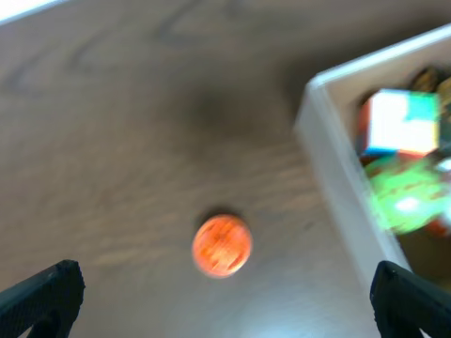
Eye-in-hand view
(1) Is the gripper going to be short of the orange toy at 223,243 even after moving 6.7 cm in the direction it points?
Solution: yes
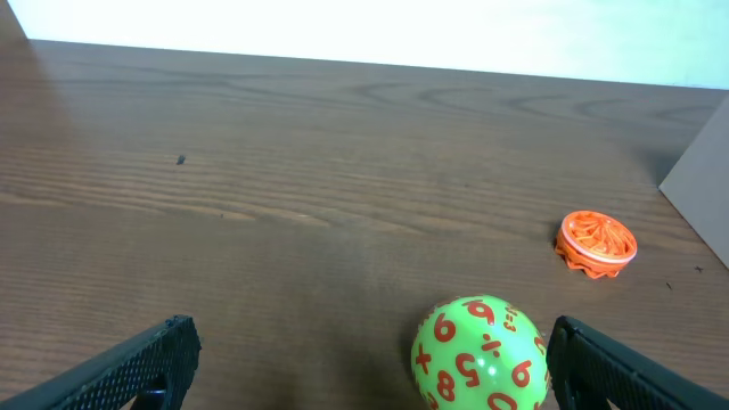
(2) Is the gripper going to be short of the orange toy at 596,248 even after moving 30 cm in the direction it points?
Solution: no
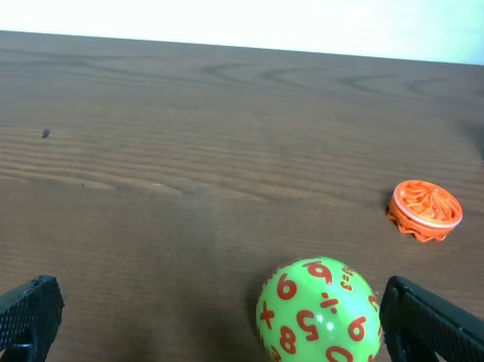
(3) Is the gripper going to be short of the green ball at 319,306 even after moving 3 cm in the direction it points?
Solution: yes
